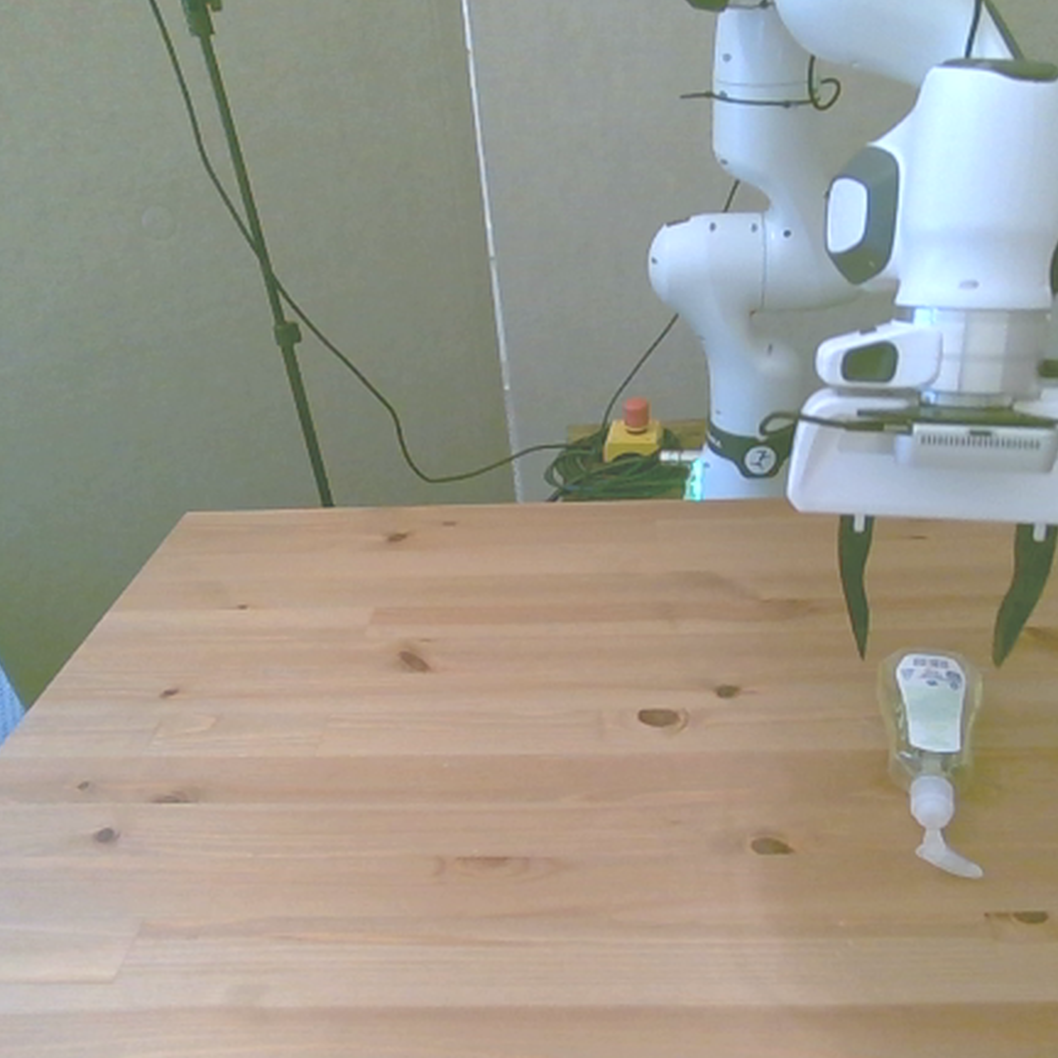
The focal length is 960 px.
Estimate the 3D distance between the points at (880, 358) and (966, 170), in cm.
10.5
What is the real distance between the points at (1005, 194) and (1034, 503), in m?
0.178
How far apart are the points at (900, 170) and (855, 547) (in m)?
0.223
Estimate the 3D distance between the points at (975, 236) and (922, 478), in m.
0.140
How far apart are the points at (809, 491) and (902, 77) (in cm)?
35.4
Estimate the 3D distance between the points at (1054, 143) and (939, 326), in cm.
10.5
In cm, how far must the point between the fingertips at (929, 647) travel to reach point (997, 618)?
4.6
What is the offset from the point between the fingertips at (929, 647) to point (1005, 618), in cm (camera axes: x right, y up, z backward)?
3.9, 2.0, 2.5
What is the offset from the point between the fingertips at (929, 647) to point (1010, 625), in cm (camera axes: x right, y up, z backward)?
4.3, 1.6, 2.4
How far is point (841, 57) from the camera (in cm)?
71.8
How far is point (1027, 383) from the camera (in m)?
0.544
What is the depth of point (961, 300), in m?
0.526
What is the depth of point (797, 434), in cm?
58.3
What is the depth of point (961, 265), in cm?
52.5
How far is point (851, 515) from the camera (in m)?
0.603
